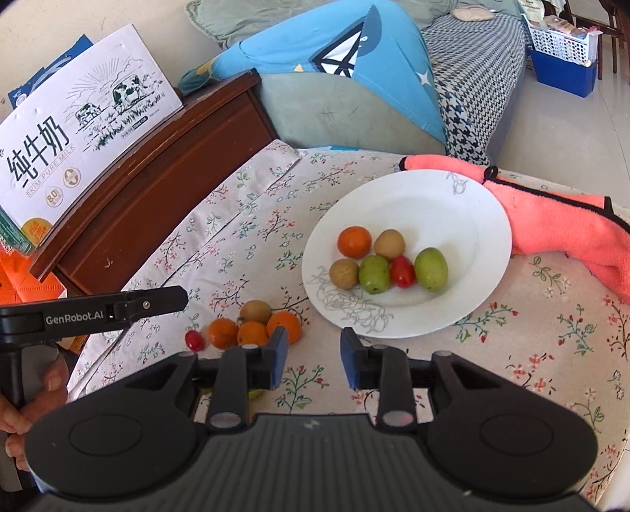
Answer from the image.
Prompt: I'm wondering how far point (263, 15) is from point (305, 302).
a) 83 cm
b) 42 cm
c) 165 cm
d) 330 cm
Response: a)

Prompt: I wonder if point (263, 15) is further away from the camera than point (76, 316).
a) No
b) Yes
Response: b)

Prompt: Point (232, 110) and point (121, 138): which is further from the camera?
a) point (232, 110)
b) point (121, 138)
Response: a)

